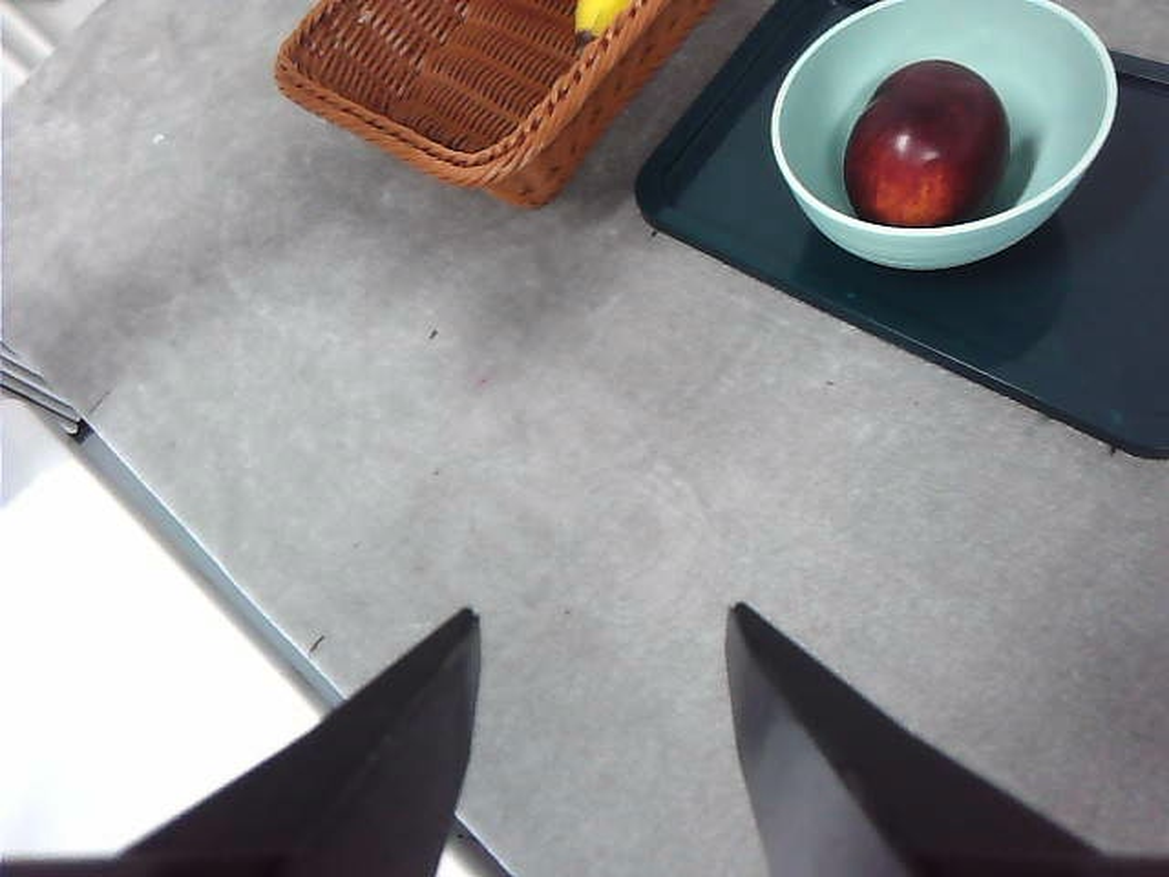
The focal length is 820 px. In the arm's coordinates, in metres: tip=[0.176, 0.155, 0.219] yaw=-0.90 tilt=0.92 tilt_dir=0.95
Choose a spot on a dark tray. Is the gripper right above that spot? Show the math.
Dark tray: at (1056, 320)
Spot straight below the gripper: (792, 778)
Offset right in the image ≈ 0.118 m
Offset up in the image ≈ 0.158 m
Image right, in the arm's axes = (cos(yaw), sin(yaw)) = (cos(-0.90), sin(-0.90)) = (0.622, -0.783)
Image up, in the arm's axes = (-sin(yaw), cos(yaw)) = (0.783, 0.622)
Move = offset right × image right + offset up × image up = 0.118 × (0.622, -0.783) + 0.158 × (0.783, 0.622) = (0.197, 0.006) m
New position = tip + move = (0.176, 0.155) + (0.197, 0.006) = (0.373, 0.161) m
Distance to move = √(0.197² + 0.006²) = 0.197 m
Lined up (within 0.02 m)? 0.197 ≥ 0.02, so no
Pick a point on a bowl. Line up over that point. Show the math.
Bowl: at (1049, 68)
Spot straight below the gripper: (792, 778)
Offset right in the image ≈ 0.129 m
Offset up in the image ≈ 0.240 m
Image right, in the arm's axes = (cos(yaw), sin(yaw)) = (cos(-0.90), sin(-0.90)) = (0.622, -0.783)
Image up, in the arm's axes = (-sin(yaw), cos(yaw)) = (0.783, 0.622)
Move = offset right × image right + offset up × image up = 0.129 × (0.622, -0.783) + 0.240 × (0.783, 0.622) = (0.268, 0.048) m
New position = tip + move = (0.176, 0.155) + (0.268, 0.048) = (0.444, 0.203) m
Distance to move = √(0.268² + 0.048²) = 0.272 m
Lined up before moving (within 0.02 m)? 0.272 ≥ 0.02, so no
